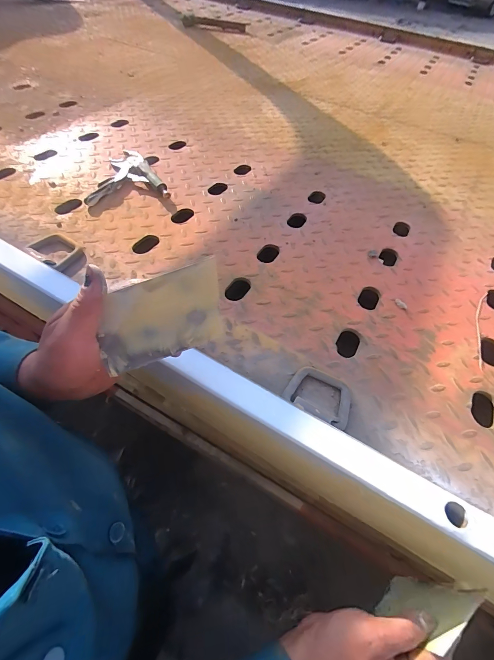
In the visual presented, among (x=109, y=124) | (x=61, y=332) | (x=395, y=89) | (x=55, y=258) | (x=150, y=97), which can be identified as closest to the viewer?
(x=61, y=332)

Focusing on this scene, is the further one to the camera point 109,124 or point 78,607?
point 109,124

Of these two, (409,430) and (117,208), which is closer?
(409,430)

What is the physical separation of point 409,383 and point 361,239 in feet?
1.04

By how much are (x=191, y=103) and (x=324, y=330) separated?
918 millimetres

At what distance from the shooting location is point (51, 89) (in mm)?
1013

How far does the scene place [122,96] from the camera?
3.271 feet

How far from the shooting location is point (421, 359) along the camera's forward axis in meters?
0.47

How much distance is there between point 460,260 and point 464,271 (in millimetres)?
35

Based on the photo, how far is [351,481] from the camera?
320mm

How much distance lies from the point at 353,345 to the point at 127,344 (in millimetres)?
329

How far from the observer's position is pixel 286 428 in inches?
13.17

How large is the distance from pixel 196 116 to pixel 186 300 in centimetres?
89.7

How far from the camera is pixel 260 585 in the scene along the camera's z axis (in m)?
1.27

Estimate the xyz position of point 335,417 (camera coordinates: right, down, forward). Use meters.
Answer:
(0.110, 0.109, 0.384)

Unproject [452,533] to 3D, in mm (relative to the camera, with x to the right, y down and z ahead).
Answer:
(193, 191, 290)

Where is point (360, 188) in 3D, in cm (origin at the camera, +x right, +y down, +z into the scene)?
(27.5, -34.2, 74.5)

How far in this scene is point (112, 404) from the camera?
1498 millimetres

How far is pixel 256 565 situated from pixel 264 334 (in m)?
1.19

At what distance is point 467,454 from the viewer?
38.4cm

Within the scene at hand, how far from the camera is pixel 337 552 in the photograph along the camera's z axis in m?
1.20

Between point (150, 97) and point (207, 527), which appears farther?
point (207, 527)

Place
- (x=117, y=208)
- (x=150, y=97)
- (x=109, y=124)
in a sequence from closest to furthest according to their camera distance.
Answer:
(x=117, y=208) < (x=109, y=124) < (x=150, y=97)
